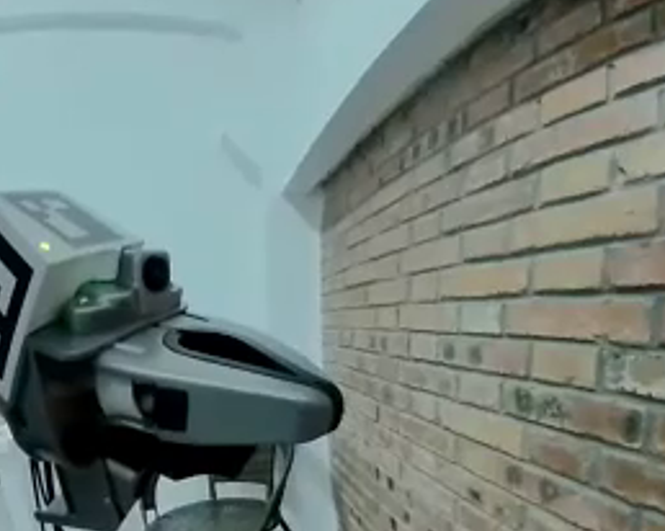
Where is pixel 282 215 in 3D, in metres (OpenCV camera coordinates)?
(-0.184, -0.183, 1.571)

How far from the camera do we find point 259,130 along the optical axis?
1.623 meters

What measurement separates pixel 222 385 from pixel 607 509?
426mm

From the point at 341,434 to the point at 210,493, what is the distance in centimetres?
55.8

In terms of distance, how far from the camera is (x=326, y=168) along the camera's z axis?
1311mm

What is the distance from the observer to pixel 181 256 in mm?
1510

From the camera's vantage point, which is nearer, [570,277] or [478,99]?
[570,277]

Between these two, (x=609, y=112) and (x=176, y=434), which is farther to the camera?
(x=609, y=112)

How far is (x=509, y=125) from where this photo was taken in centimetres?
57.2

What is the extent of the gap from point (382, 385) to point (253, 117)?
3.856 ft

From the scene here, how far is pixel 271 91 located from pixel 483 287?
1373mm

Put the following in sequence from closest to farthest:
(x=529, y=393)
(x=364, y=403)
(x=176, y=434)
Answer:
(x=176, y=434)
(x=529, y=393)
(x=364, y=403)

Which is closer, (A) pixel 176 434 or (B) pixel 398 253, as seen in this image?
(A) pixel 176 434

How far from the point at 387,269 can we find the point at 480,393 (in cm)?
43.7

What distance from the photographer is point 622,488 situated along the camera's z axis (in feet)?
0.932

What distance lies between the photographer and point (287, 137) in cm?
155.4

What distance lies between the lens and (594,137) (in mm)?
409

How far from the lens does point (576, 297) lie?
405mm

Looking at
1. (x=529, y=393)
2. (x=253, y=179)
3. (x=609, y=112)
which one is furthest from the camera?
(x=253, y=179)

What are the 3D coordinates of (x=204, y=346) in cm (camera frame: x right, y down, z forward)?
(-6.8, 3.9, 21.7)

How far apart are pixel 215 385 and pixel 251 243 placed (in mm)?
1406

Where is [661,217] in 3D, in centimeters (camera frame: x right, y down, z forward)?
(31.1, -7.3, 30.7)

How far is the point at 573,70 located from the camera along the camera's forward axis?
0.456 m
